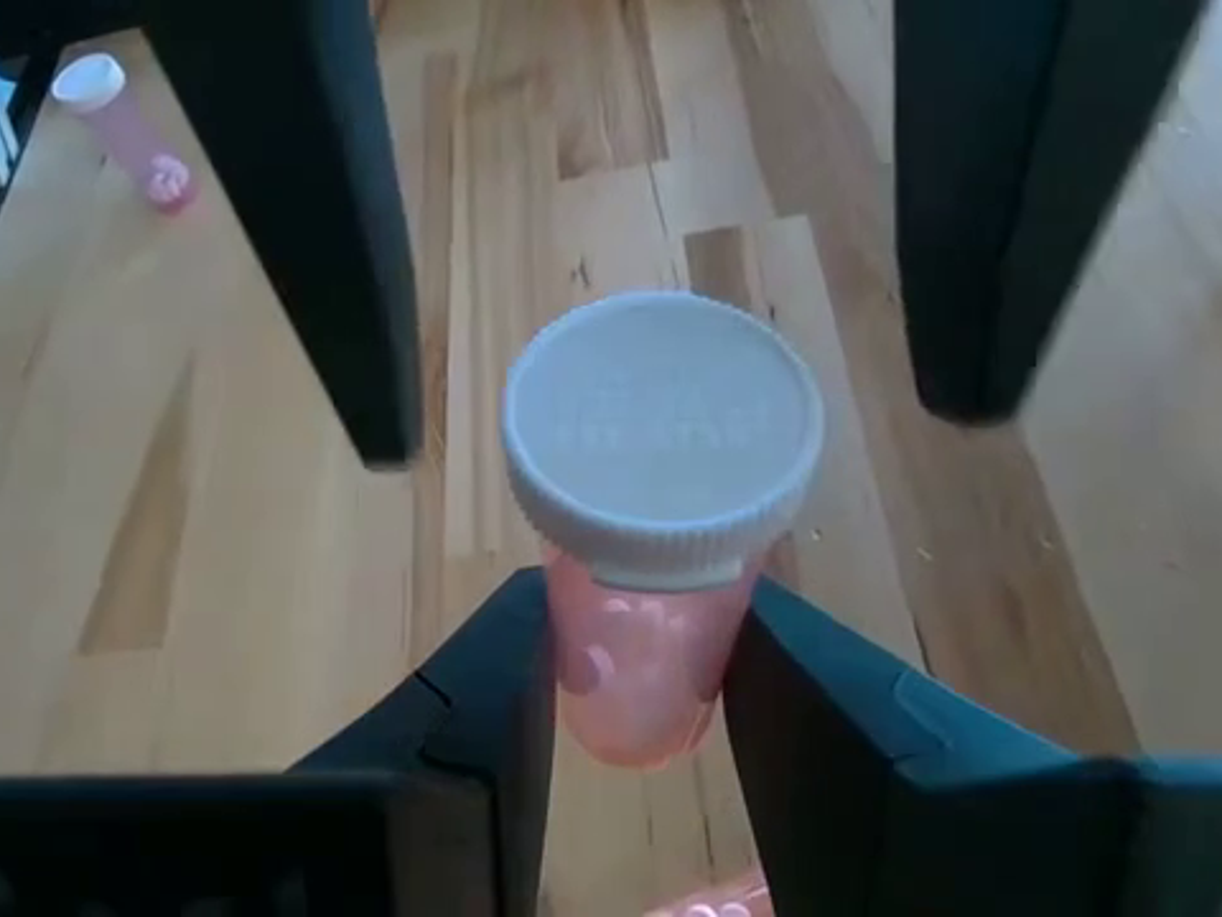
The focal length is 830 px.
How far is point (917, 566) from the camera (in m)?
0.225
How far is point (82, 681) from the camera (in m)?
0.258
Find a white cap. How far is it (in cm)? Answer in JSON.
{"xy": [663, 408], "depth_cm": 6.9}
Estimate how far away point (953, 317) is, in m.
0.069
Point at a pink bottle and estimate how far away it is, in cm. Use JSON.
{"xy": [92, 80], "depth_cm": 31.3}
